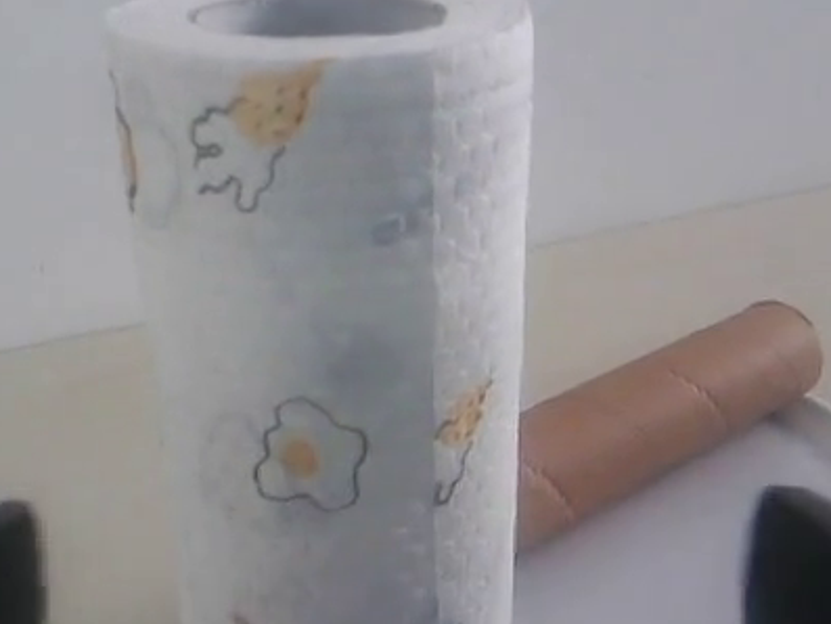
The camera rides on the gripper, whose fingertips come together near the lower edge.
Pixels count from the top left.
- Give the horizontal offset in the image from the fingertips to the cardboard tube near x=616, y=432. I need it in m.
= right 0.092
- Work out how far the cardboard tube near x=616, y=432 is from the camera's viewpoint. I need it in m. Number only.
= 0.439
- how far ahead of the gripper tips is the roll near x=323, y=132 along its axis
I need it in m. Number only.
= 0.067
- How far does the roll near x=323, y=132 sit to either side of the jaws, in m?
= left 0.013
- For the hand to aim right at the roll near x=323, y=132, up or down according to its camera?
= up
